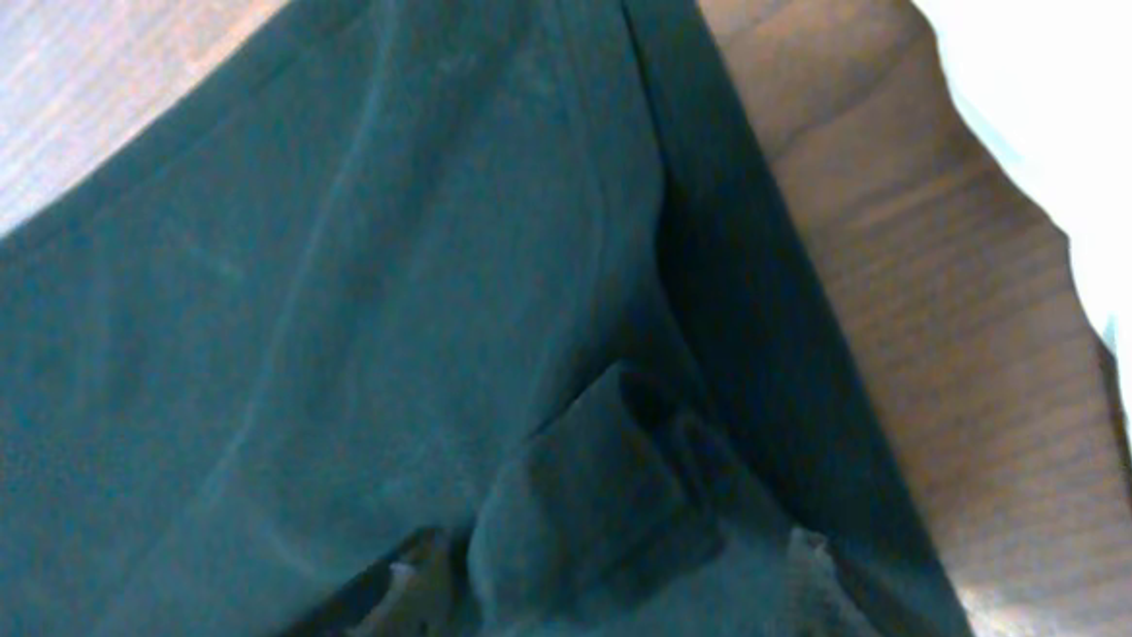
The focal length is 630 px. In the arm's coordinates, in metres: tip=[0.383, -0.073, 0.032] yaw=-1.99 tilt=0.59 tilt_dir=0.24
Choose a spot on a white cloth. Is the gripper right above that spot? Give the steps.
White cloth: at (1088, 175)
Where the gripper would land: (678, 526)
Gap right in the image ≈ 0.069 m
Gap up in the image ≈ 0.062 m
Image right, in the arm's axes = (cos(yaw), sin(yaw)) = (cos(-1.99), sin(-1.99)) = (-0.407, -0.913)
Image up, in the arm's axes = (-sin(yaw), cos(yaw)) = (0.913, -0.407)
Move = gap right × image right + gap up × image up = 0.069 × (-0.407, -0.913) + 0.062 × (0.913, -0.407) = (0.029, -0.088) m
Goal = tip + move = (0.383, -0.073) + (0.029, -0.088) = (0.412, -0.161) m
Distance to move = √(0.029² + (-0.088)²) = 0.093 m
Lined up (within 0.02 m)? 0.093 ≥ 0.02, so no
